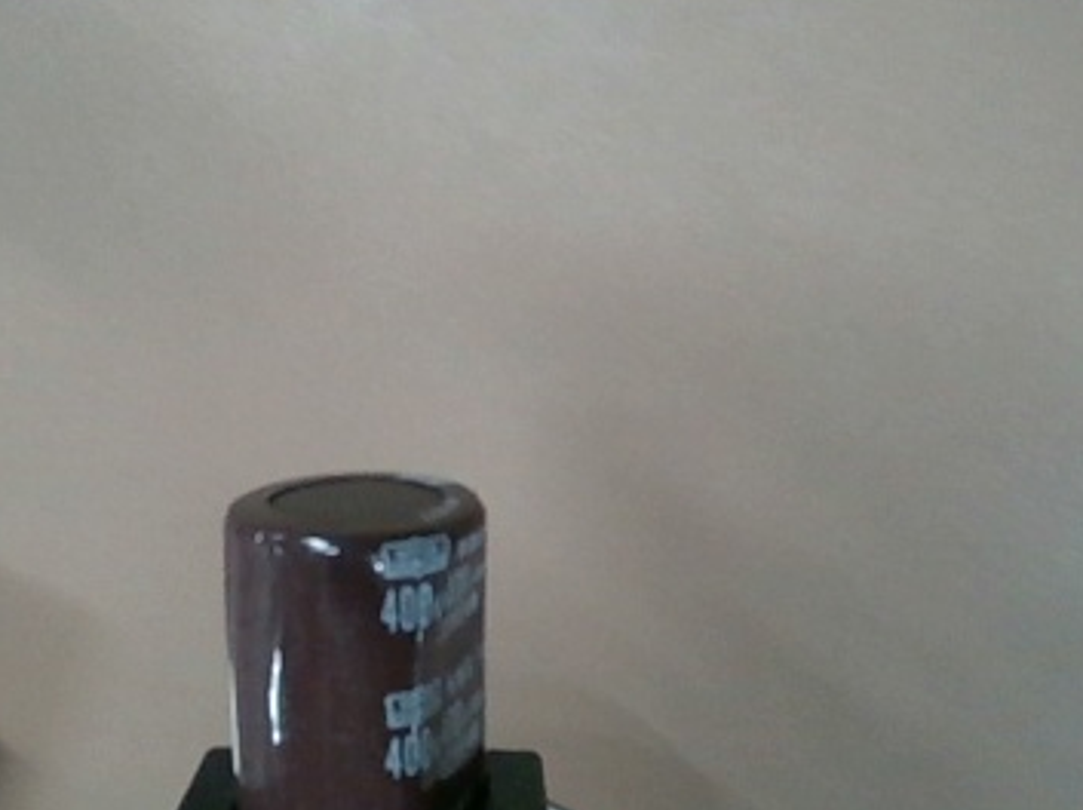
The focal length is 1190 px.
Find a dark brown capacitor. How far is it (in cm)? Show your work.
Pixel: (360, 566)
Edge pixels: (237, 760), (483, 760)
Apparent span = 483 - 237 = 246 px
Physical span ~ 2.9 cm
Depth = focal length * physical span / apparent span = 1190 * 2.9 / 246 = 14.0 cm
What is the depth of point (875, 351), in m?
0.298
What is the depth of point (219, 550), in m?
0.342
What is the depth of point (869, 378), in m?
0.299
